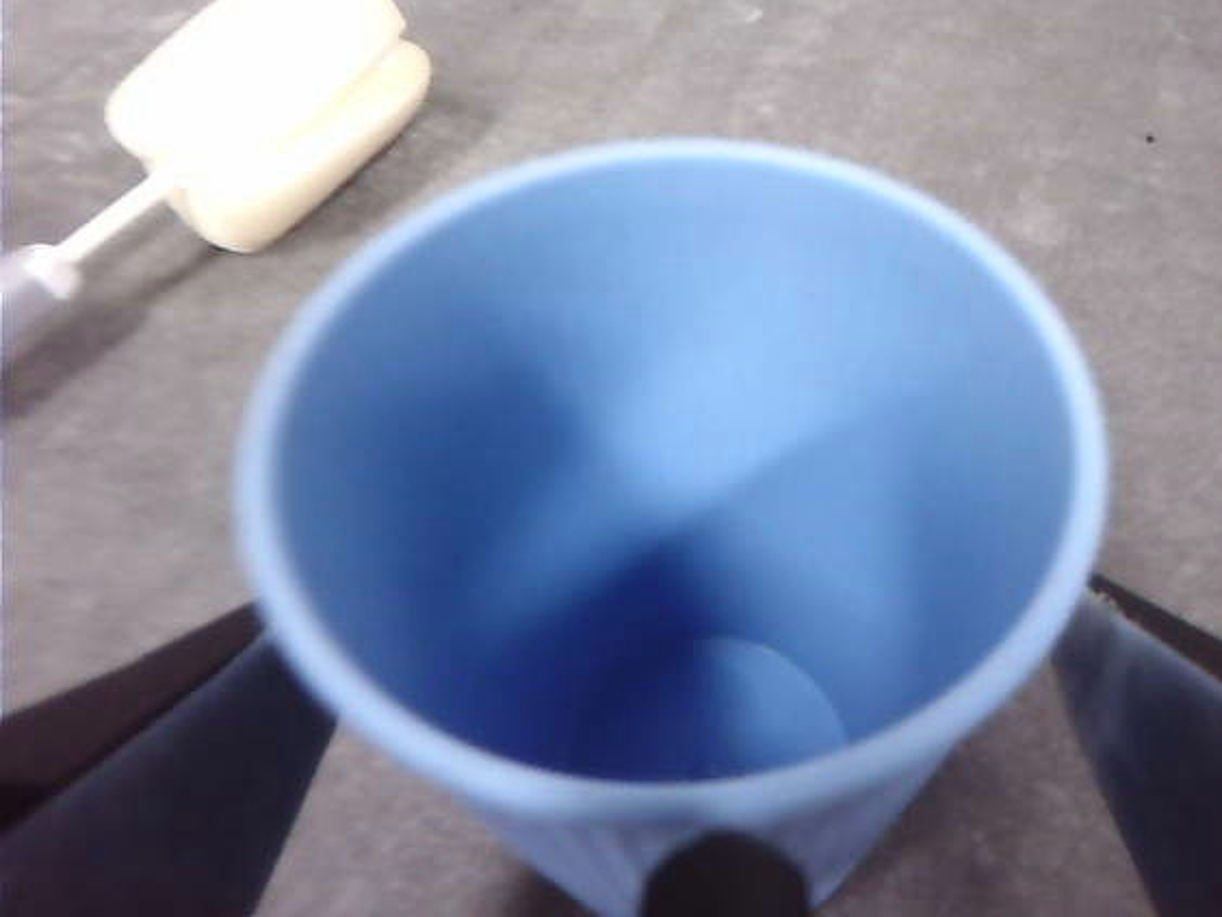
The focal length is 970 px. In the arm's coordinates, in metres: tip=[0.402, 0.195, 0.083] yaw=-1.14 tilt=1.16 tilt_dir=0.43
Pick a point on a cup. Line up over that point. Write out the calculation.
Cup: at (672, 527)
Spot straight below the gripper: (704, 753)
Error right in the picture: about -0.007 m
Error up in the picture: about 0.022 m
Picture right, in the arm's axes = (cos(yaw), sin(yaw)) = (cos(-1.14), sin(-1.14)) = (0.418, -0.909)
Picture up, in the arm's axes = (-sin(yaw), cos(yaw)) = (0.909, 0.418)
Move = error right * picture right + error up * picture up = -0.007 * (0.418, -0.909) + 0.022 * (0.909, 0.418) = (0.017, 0.016) m
Target = tip + move = (0.402, 0.195) + (0.017, 0.016) = (0.419, 0.211) m
Distance to move = sqrt(0.017^2 + 0.016^2) = 0.023 m
Lined up before moving (within 0.02 m)? 0.023 >= 0.02, so no
